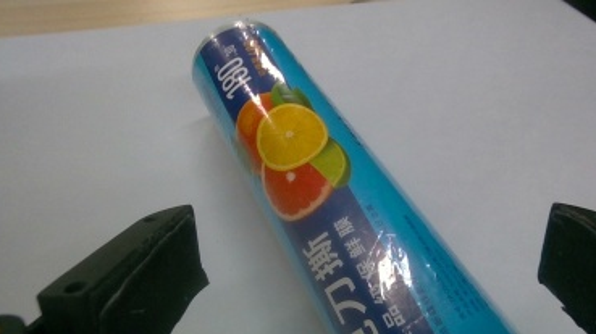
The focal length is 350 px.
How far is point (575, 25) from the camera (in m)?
0.41
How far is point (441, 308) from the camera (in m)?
0.11
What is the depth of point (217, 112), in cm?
17.4
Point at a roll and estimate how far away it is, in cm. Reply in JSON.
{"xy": [330, 210], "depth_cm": 13.0}
